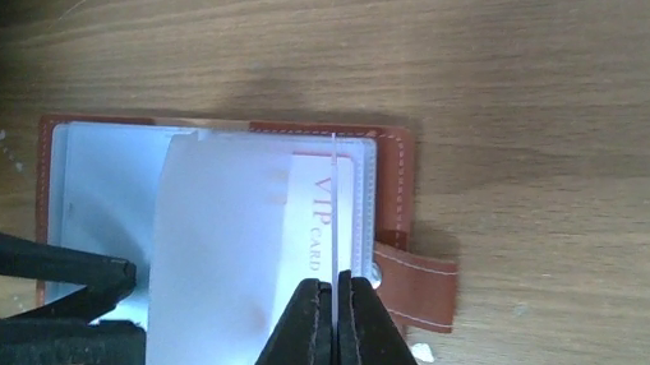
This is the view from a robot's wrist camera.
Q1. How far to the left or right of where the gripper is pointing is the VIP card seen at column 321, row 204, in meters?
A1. I'd say 0.004 metres left.

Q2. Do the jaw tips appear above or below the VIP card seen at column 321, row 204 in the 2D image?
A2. The jaw tips appear below the VIP card seen at column 321, row 204 in the 2D image.

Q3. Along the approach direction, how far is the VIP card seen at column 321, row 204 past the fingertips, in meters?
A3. I'd say 0.048 metres.

